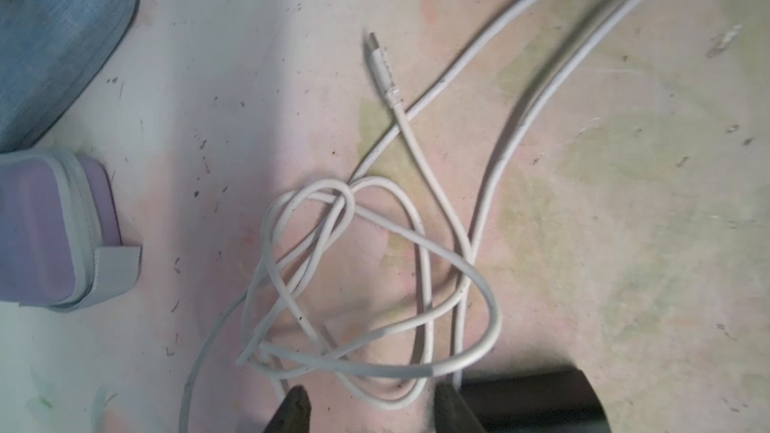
<question>Which way should the camera turn, left or right, for the black charger block @ (x=537, y=417) to still be visible after whatever is at the centre of the current view has left the frame?</question>
<answer>Right</answer>
<question>To push the black charger block @ (x=537, y=417) off the farther of the photo's left and right edges, which side of it do I poke, left or right?</question>
<answer>Right</answer>
<question>Ignoring the half of the frame that the part of the blue case @ (x=33, y=26) is in, which half remains to look at, right or left?</question>
<answer>Right</answer>
